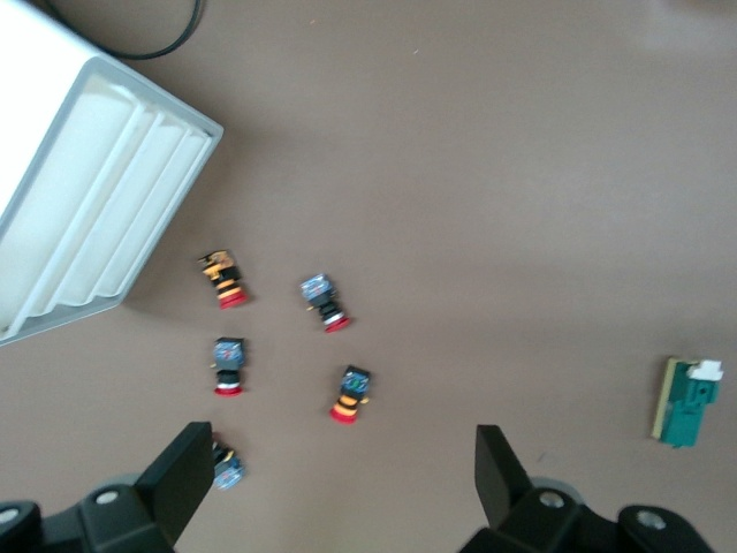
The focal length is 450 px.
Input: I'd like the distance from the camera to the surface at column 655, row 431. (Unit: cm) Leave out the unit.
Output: 64.9
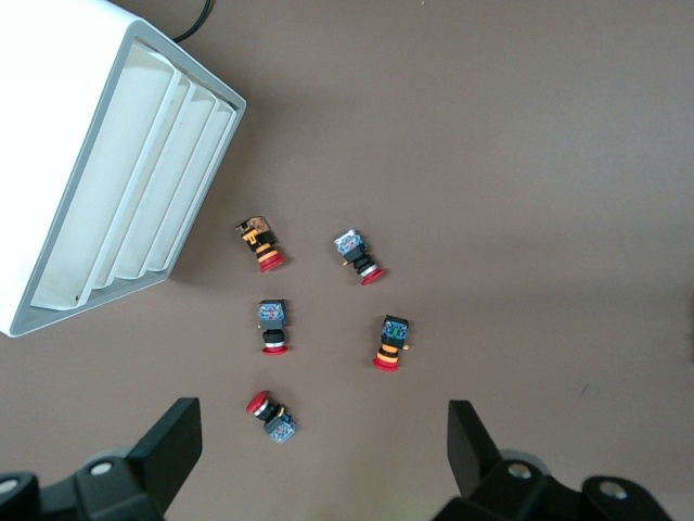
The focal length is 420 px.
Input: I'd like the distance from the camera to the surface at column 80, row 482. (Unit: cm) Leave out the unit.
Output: 10.1
